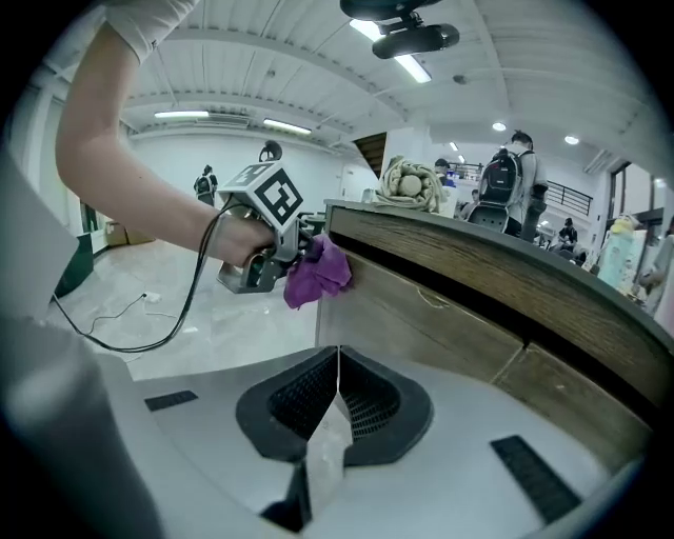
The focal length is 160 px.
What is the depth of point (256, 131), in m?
3.08
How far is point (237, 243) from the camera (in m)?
0.17
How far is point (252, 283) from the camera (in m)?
0.19
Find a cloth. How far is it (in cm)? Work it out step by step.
Location: (319, 273)
Edges: (287, 303), (341, 251)
Size in pixels = √((341 - 287)² + (303 - 251)²) = 75 px
True size ≈ 13.8 cm
Depth = focal length · true size / size in pixels = 160 · 13.8 / 75 = 29.4 cm
